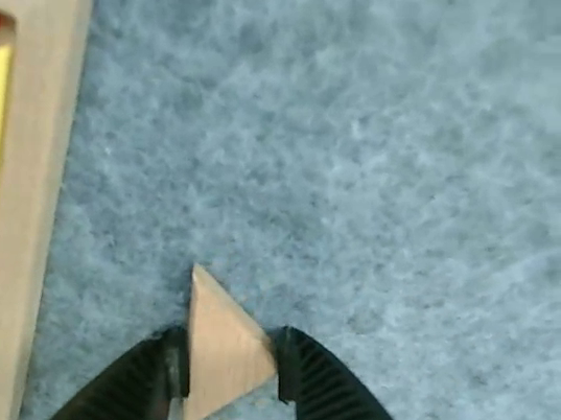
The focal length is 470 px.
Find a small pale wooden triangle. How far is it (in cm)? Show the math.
Position in the image: (232, 360)
Edge pixels: (190, 346), (270, 351)
Size in the image = √((270 − 190)² + (351 − 346)²) = 80 px
Actual size ≈ 1.9 cm
Depth = focal length × actual size / size in the image = 470 × 1.9 / 80 = 11.2 cm
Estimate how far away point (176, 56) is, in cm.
9.1
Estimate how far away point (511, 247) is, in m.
0.106
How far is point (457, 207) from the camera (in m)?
0.102
